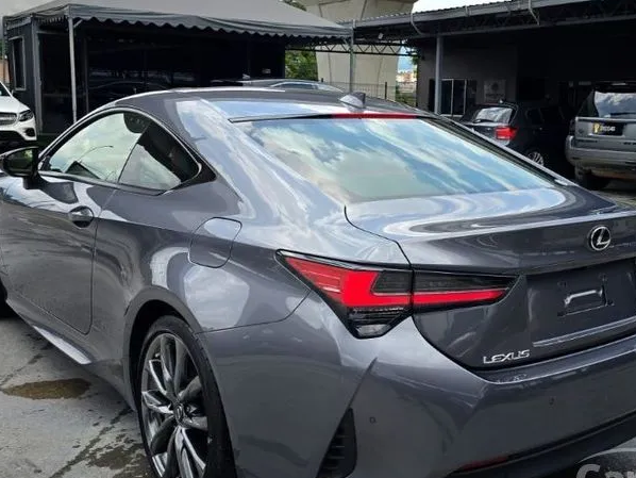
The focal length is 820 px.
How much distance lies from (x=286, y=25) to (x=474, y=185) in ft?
45.9

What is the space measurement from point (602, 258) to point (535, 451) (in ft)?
2.15

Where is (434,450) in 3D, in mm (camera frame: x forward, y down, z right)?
(2233, 579, 319)

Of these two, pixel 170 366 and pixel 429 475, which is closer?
pixel 429 475

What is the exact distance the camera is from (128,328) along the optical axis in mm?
3135

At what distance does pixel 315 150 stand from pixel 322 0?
2317cm

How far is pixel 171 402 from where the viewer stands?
114 inches

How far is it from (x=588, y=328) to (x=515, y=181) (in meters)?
0.86

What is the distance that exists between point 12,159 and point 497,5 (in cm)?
1428

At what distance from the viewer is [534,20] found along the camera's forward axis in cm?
1778

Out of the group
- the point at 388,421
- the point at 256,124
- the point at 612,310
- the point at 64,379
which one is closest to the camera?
the point at 388,421

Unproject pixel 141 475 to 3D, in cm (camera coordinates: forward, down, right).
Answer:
(321, 92, -69)

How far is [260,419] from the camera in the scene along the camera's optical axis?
246 cm

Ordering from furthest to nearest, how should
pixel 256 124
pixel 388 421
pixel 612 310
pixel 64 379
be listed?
1. pixel 64 379
2. pixel 256 124
3. pixel 612 310
4. pixel 388 421

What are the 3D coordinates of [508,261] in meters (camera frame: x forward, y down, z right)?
(2.37, 0.06, 0.56)

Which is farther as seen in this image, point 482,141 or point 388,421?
point 482,141

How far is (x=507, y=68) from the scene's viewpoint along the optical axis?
82.9 ft

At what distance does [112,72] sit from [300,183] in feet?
59.7

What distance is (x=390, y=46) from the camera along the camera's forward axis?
84.1ft

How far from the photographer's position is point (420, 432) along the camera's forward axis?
87.9 inches

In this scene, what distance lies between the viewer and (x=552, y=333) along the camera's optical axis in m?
2.46

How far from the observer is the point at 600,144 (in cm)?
1258
